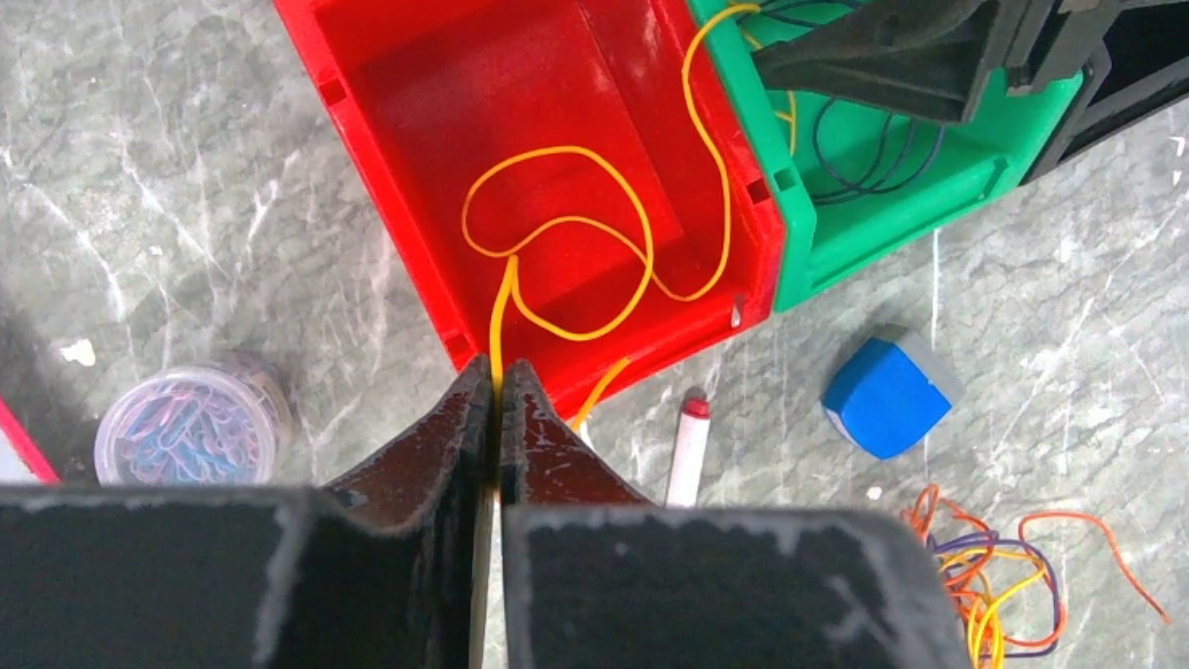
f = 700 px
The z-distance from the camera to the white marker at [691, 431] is 31 centimeters.
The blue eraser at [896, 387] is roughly 5 centimeters across.
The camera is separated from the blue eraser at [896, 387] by 31 centimeters.
